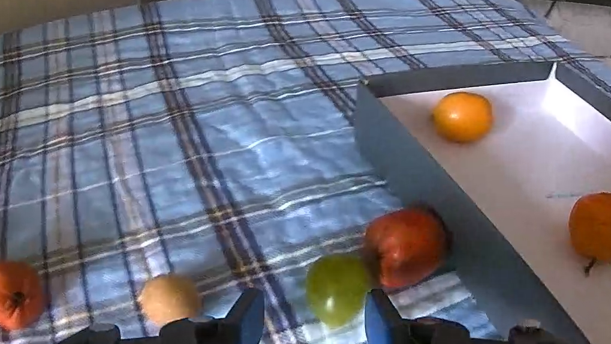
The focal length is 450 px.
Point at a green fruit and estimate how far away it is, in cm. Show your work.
Position in the image: (337, 288)
Opposite edges: (310, 308), (369, 265)
Size in the image = sqrt((369 - 310)^2 + (308 - 265)^2) = 73 px
True size ≈ 2.9 cm
Distance = focal length * true size / size in the image = 450 * 2.9 / 73 = 17.9 cm
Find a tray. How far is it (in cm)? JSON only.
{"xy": [421, 173], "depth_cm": 20.1}
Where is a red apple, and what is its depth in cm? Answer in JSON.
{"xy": [405, 246], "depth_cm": 18.2}
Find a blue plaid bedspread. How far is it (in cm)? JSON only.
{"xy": [125, 155], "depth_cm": 24.9}
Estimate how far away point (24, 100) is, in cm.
28.2
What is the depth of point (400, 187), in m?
0.22
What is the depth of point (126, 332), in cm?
16.8
